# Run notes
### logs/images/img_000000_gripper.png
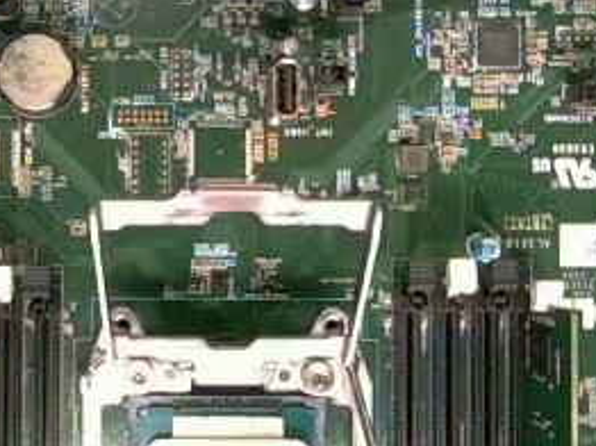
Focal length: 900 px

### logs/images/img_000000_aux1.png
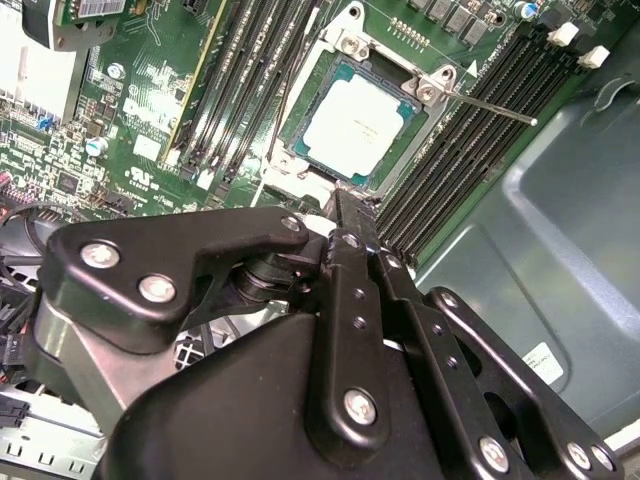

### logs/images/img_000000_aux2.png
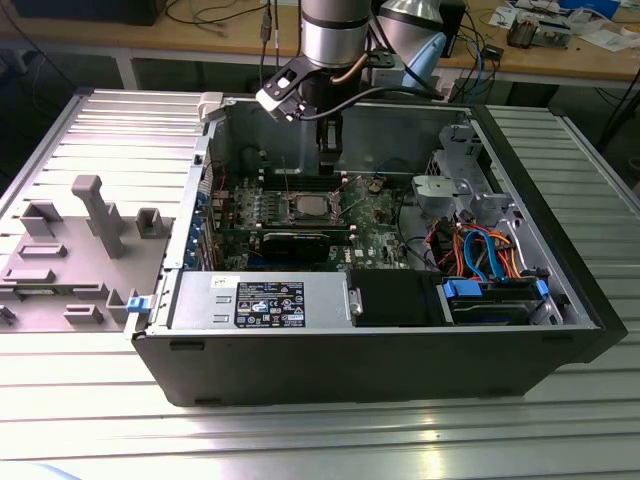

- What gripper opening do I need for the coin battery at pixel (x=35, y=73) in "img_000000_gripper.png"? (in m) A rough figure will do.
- 0.02 m
